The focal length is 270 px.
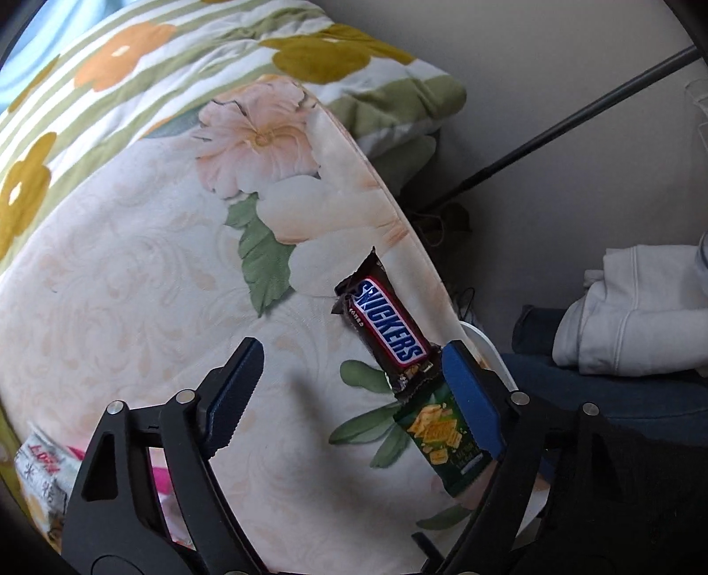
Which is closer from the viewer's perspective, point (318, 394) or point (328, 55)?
point (318, 394)

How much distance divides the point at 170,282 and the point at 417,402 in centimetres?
15.2

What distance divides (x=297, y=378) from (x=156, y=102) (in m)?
0.501

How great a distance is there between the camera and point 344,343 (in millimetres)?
143

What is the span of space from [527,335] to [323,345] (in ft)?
1.948

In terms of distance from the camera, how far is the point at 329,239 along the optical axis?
0.149m

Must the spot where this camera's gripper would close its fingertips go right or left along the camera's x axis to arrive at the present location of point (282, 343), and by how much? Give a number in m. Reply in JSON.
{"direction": "left", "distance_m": 0.037}

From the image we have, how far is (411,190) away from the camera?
76.6 centimetres

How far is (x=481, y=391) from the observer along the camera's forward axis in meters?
0.076

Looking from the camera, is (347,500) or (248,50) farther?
(248,50)

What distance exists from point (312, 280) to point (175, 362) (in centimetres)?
8.9

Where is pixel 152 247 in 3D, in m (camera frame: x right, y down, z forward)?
(-0.115, -0.014, 0.124)

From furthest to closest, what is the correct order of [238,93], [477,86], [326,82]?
[477,86] > [326,82] > [238,93]

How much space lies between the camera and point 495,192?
560 mm

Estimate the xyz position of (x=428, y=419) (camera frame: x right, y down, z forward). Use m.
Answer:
(0.043, 0.086, 0.138)

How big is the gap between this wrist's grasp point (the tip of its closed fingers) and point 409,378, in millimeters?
37

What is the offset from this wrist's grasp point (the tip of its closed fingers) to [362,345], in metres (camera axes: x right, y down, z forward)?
(0.005, 0.005, 0.014)

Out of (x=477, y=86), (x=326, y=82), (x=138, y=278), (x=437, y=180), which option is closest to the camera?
(x=138, y=278)

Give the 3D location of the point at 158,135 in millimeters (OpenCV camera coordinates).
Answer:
(-137, -95, 136)

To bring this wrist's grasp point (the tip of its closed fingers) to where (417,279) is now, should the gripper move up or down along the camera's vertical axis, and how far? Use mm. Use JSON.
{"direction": "up", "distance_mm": 31}

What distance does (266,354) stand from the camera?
0.131 metres

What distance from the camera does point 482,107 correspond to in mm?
441

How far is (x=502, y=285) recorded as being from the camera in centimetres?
70.8

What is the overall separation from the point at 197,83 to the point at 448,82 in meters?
0.409

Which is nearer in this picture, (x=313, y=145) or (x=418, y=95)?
(x=313, y=145)

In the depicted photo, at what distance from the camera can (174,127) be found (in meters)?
0.139

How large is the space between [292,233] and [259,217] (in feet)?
0.070
